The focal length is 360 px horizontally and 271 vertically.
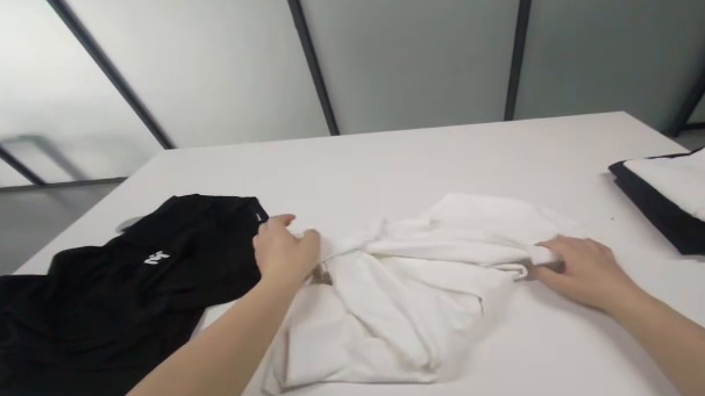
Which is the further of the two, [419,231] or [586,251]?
[419,231]

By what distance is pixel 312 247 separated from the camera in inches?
18.02

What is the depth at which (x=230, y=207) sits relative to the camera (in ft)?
2.362

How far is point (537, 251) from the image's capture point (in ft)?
1.414

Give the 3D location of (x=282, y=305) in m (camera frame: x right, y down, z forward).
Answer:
(-0.076, 0.156, 0.390)

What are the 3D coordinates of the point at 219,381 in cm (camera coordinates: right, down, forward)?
(-11.4, 21.1, 30.6)

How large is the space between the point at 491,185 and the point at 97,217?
2.495 ft

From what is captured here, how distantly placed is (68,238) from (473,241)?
721 mm

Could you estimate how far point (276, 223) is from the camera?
1.582 ft

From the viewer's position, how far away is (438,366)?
328mm

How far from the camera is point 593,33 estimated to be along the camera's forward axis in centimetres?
169.7

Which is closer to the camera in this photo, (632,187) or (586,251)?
(586,251)

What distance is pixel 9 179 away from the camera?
2879 mm

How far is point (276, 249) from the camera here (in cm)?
43.5

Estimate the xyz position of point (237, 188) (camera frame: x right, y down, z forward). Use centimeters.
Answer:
(-23.3, -2.1, 78.7)

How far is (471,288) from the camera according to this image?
15.71 inches

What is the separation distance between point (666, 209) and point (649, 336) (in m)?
0.274

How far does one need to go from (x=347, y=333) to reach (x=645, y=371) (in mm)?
306

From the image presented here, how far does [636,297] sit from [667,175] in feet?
1.008

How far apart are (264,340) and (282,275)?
89 millimetres
